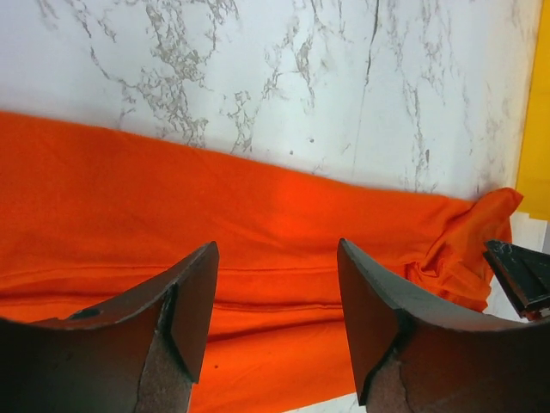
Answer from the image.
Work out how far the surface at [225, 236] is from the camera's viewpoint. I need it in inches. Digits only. 9.4
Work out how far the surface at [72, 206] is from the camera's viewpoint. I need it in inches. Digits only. 7.2
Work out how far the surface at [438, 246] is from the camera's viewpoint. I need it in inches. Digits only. 14.7
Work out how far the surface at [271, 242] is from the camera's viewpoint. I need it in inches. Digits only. 10.3
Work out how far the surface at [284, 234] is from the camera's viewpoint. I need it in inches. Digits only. 10.5
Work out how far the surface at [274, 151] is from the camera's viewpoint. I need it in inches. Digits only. 10.1
